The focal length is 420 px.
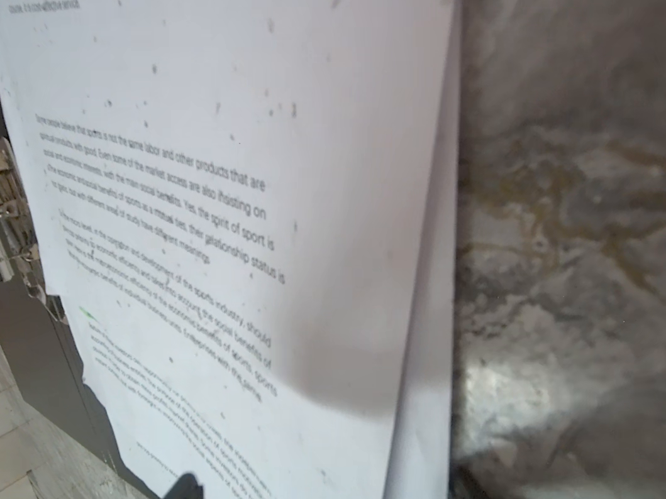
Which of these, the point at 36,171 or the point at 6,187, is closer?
the point at 36,171

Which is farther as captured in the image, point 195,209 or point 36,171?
point 36,171

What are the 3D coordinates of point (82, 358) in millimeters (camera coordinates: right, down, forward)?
(-146, 60, 242)

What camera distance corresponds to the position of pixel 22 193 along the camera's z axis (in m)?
0.215

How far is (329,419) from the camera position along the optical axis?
0.367ft

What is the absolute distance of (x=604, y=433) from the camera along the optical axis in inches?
2.82

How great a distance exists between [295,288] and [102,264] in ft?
0.364

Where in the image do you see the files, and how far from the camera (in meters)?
[218, 198], 0.107 meters

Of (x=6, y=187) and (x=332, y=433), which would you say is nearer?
(x=332, y=433)

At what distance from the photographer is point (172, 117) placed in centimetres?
10.8

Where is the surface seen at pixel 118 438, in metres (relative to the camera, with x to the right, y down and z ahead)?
(-0.124, 0.103, 0.241)

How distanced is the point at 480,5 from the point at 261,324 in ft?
0.278

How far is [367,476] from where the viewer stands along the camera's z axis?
0.110m

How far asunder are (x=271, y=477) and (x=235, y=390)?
31mm

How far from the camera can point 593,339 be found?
2.68 inches

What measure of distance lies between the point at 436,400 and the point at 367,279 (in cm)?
2.8

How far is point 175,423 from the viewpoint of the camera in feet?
0.580

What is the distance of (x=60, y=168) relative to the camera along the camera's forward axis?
17.1cm
